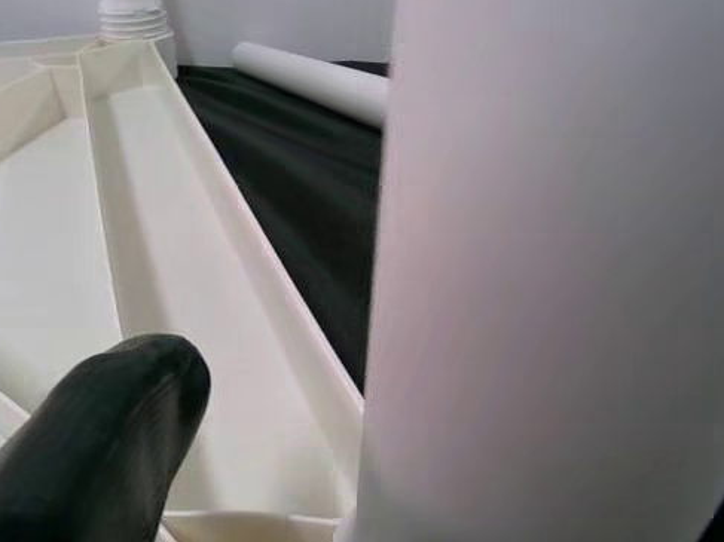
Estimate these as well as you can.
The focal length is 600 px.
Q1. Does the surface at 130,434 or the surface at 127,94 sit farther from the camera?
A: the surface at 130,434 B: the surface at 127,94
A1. B

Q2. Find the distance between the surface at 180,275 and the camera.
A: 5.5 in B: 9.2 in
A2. B

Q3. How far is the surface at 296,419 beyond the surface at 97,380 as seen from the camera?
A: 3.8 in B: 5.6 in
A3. A

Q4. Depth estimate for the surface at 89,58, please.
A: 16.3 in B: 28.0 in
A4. A

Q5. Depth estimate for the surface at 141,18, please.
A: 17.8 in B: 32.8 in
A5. A

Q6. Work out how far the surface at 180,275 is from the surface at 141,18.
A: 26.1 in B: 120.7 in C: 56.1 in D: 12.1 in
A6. D

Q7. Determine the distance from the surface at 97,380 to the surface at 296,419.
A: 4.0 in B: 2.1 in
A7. A

